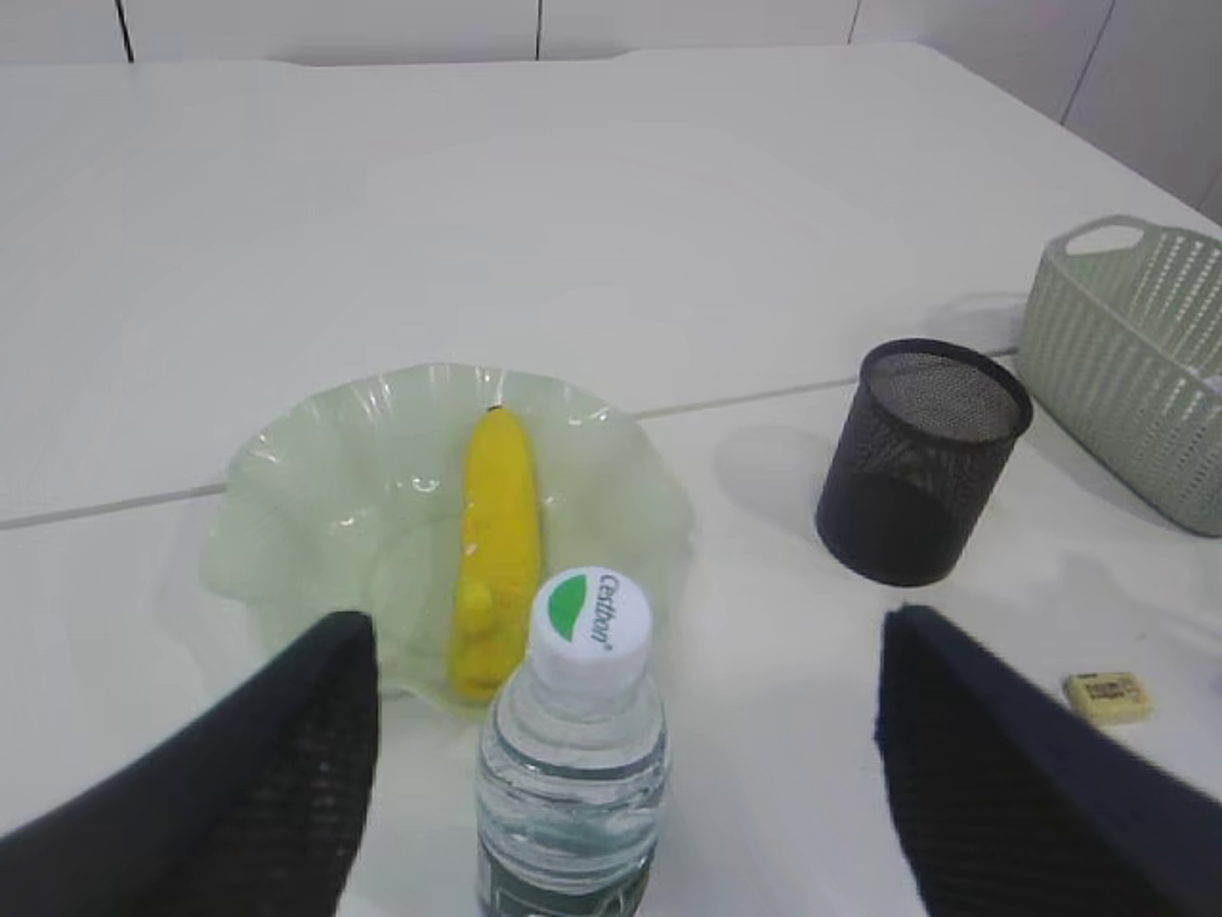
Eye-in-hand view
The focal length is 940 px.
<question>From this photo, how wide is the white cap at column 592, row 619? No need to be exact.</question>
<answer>3 centimetres</answer>
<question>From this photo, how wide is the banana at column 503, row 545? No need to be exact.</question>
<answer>4 centimetres</answer>
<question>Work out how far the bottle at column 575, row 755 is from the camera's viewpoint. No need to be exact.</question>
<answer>The depth is 26 centimetres.</answer>
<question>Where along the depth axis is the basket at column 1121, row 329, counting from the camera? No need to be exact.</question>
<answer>The camera is 54 centimetres from the basket at column 1121, row 329.</answer>
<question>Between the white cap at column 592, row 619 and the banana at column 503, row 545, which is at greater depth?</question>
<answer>The more distant is the banana.</answer>
